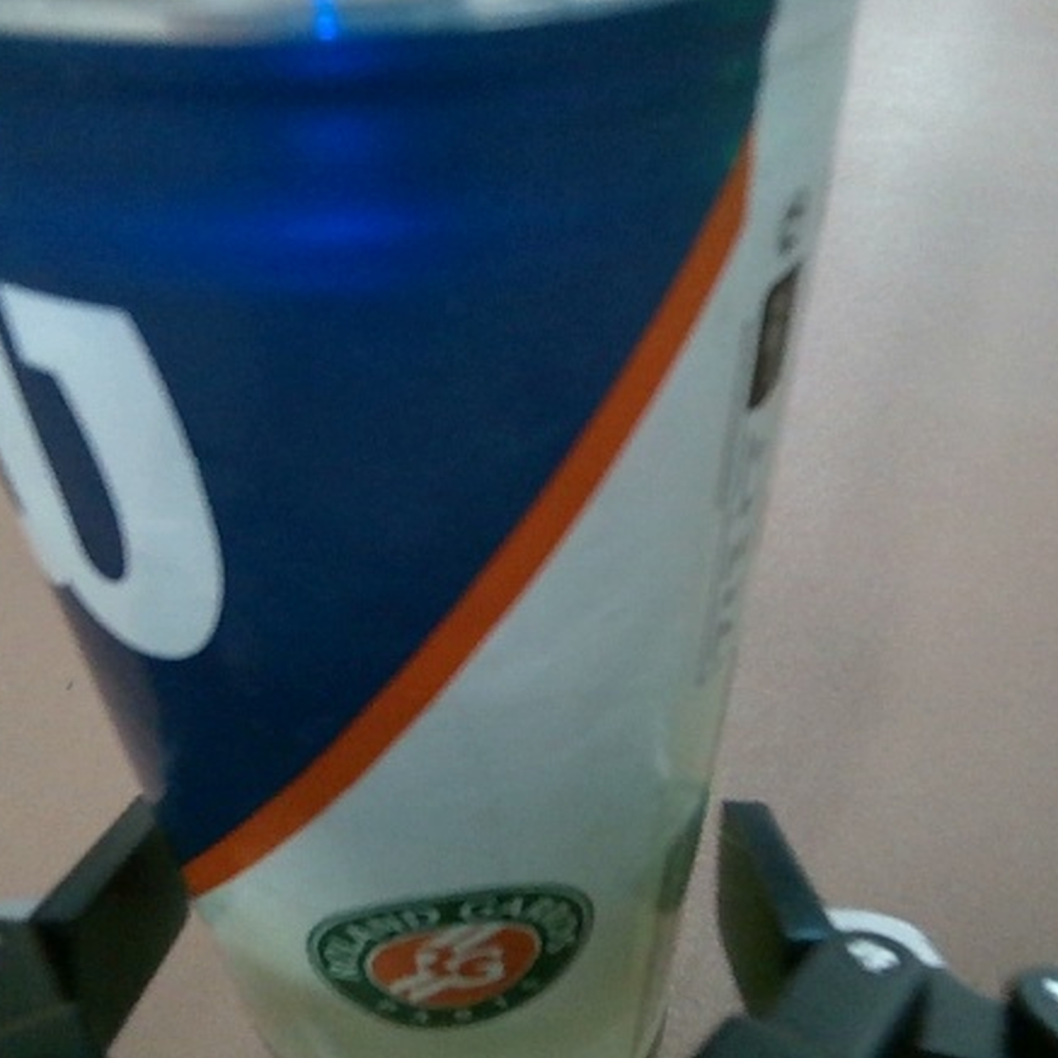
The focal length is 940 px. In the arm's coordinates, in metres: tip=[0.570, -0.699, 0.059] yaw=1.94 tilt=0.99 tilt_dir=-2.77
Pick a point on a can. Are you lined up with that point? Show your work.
Can: pixel (458, 521)
Where the gripper would land if lowered vertically: (473, 1022)
Offset right in the image ≈ 0.007 m
Offset up in the image ≈ -0.023 m (as if seen from straight overhead; perspective puts the point's pixel above the landing spot)
Image right, in the arm's axes = (cos(yaw), sin(yaw)) = (cos(1.94), sin(1.94)) = (-0.361, 0.933)
Image up, in the arm's axes = (-sin(yaw), cos(yaw)) = (-0.933, -0.361)
Move = offset right × image right + offset up × image up = 0.007 × (-0.361, 0.933) + (-0.023) × (-0.933, -0.361) = (0.019, 0.015) m
Target = tip + move = (0.570, -0.699) + (0.019, 0.015) = (0.589, -0.684) m
Length of the move = √(0.019² + 0.015²) = 0.024 m
Lined up (within 0.02 m)? 0.024 ≥ 0.02, so no
